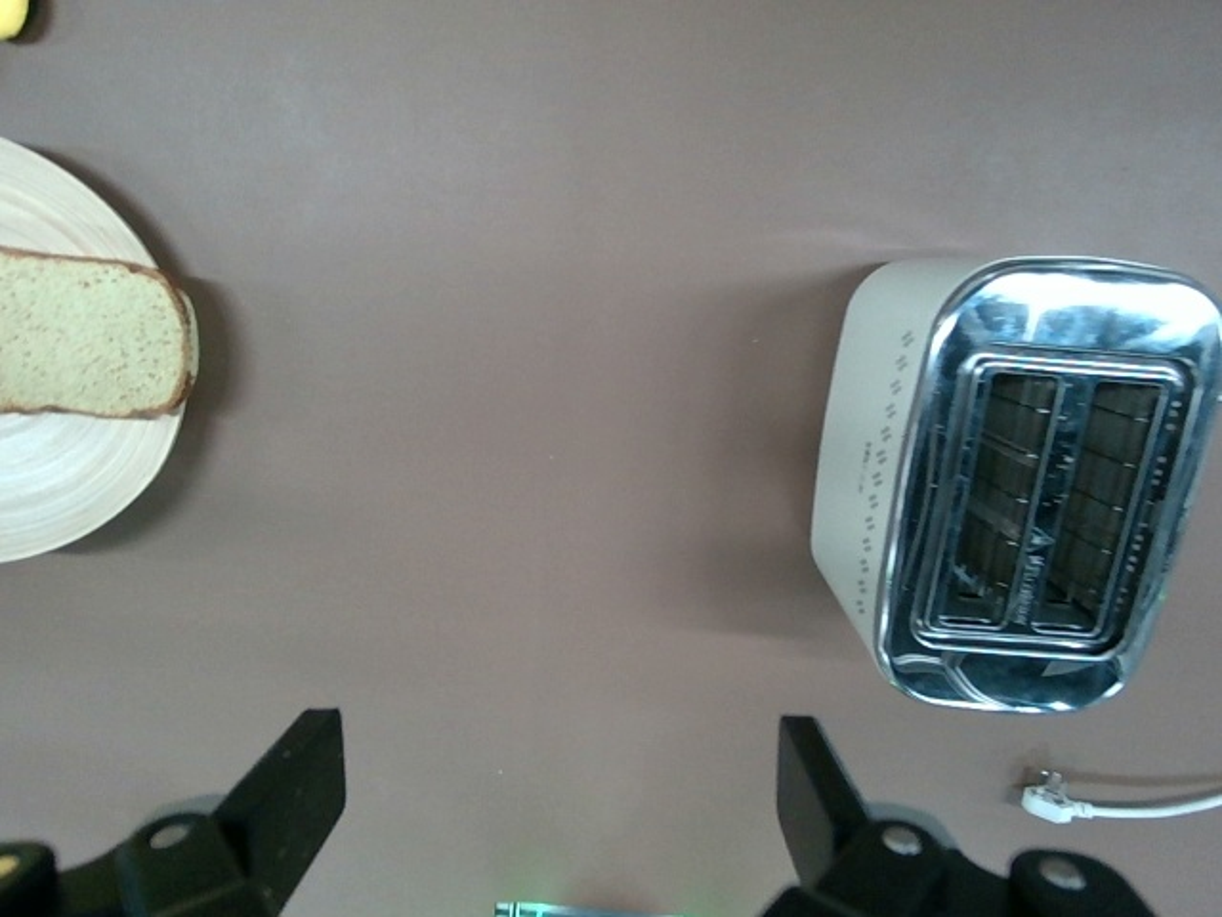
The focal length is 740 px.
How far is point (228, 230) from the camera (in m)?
0.527
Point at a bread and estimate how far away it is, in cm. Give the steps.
Pixel: (96, 333)
Edges: (91, 414), (100, 260)
Size in the image = sqrt((100 - 91)^2 + (414 - 260)^2) = 154 px
Real size ≈ 11.1 cm
Distance = focal length * real size / size in the image = 740 * 11.1 / 154 = 53.3 cm
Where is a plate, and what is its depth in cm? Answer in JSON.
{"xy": [73, 469], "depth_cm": 55.5}
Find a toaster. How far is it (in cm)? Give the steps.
Pixel: (1020, 419)
Edges: (975, 707), (1045, 258)
Size in the image = sqrt((1045 - 975)^2 + (707 - 258)^2) = 454 px
Real size ≈ 24.4 cm
Distance = focal length * real size / size in the image = 740 * 24.4 / 454 = 39.8 cm
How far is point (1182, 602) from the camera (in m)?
0.589
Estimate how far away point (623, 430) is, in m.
0.559
